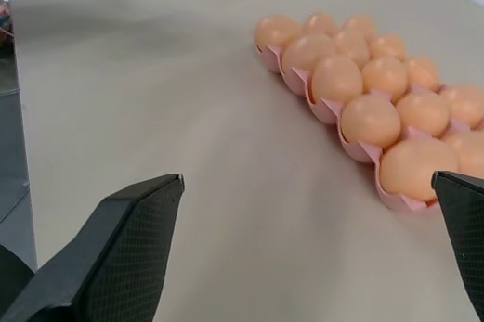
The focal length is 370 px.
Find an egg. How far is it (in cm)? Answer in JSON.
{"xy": [410, 164], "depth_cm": 21.9}
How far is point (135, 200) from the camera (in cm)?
7.3
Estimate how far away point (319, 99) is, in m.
0.271
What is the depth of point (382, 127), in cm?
24.1
